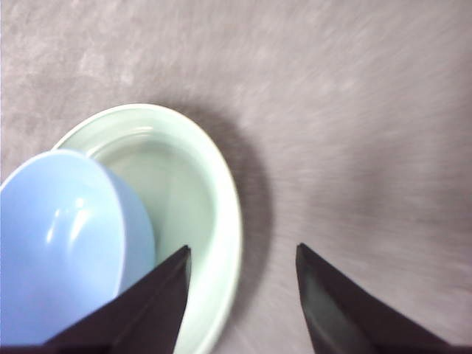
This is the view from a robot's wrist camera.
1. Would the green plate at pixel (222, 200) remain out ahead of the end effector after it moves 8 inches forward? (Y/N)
N
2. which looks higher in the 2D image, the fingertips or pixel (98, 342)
the fingertips
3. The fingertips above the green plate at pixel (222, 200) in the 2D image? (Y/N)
N
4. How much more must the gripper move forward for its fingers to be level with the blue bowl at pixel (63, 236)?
approximately 4.3 inches
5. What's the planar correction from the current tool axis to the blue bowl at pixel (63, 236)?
5.2 inches to the left / 2.3 inches down
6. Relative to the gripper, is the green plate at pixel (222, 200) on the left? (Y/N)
Y
